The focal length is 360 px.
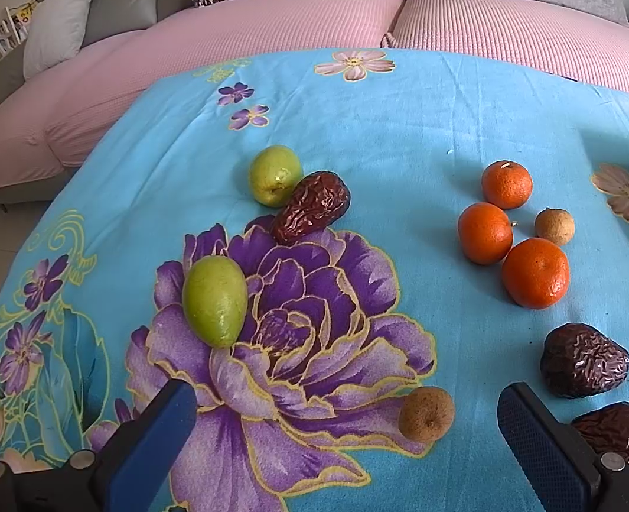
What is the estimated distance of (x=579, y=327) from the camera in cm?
13.5

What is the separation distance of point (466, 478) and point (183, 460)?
138 mm

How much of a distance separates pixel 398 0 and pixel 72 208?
0.85 m

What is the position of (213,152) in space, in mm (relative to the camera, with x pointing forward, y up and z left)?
(302, 91, 90)

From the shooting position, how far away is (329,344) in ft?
0.60

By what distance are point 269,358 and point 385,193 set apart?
0.14 m

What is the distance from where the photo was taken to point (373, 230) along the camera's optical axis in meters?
0.22

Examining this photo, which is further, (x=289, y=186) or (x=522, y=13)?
(x=522, y=13)

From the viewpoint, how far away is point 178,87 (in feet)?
1.34

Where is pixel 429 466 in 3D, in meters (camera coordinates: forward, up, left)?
(0.138, -0.095, -0.050)

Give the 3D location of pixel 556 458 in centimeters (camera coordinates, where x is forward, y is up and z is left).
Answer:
(6.2, -4.8, -5.7)

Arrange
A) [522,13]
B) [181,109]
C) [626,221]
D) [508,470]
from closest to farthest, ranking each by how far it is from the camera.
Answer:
[508,470], [626,221], [181,109], [522,13]

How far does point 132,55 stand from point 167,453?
0.80 metres

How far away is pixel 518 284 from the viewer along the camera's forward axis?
167 millimetres

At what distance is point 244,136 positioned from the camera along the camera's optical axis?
1.016 ft

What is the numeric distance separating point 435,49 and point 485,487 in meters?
0.51

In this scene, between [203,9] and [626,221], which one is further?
[203,9]

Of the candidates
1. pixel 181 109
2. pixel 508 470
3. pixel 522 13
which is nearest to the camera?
pixel 508 470

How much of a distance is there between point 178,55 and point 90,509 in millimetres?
669

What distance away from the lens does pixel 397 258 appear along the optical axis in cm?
20.7

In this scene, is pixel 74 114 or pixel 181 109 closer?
pixel 181 109

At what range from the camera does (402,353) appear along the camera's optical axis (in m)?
0.17

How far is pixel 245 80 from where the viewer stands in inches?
14.94
